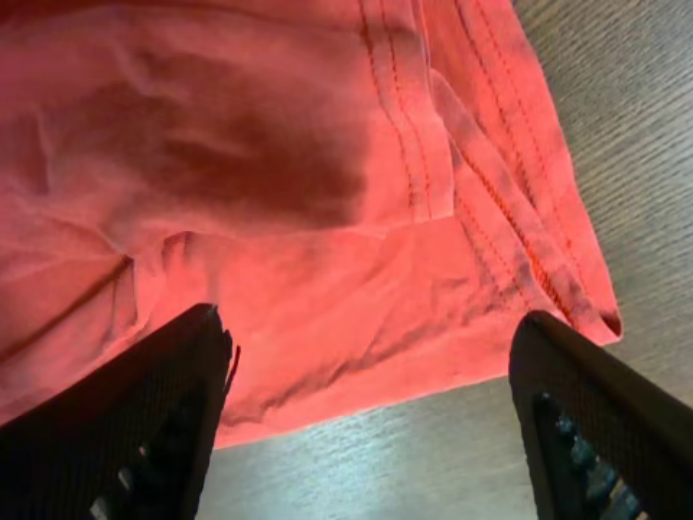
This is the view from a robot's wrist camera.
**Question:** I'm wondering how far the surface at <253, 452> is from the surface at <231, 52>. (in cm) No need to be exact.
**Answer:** Approximately 21 cm.

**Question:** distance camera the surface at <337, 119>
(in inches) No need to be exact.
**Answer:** Approximately 6 in.

